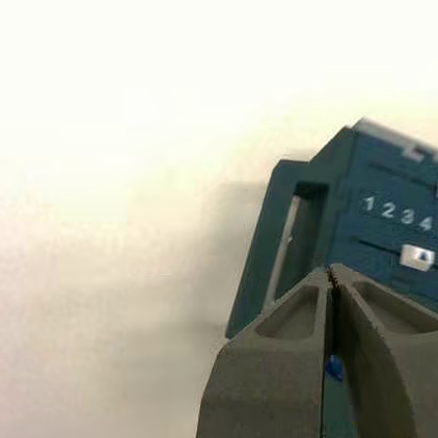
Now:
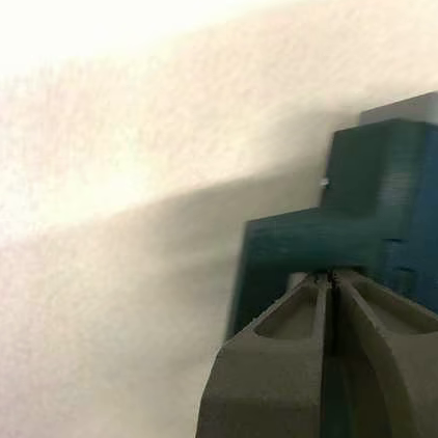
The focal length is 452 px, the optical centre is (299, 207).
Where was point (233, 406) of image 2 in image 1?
on the gripper
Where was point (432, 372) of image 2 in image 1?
on the gripper
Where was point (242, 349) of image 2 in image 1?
on the gripper
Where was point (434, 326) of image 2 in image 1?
on the gripper
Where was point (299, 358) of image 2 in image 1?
on the gripper
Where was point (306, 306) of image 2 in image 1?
on the gripper
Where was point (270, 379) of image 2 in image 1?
on the gripper
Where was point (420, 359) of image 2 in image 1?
on the gripper
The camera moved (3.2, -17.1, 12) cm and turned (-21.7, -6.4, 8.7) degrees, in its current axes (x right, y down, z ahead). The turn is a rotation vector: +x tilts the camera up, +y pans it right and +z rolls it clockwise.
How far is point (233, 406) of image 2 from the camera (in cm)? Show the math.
In image 1: it moves with the camera, so can't triangulate
Depth by eye ~ 7.0 cm
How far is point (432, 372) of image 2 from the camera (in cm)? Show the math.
In image 1: it moves with the camera, so can't triangulate
Depth by eye ~ 7.4 cm
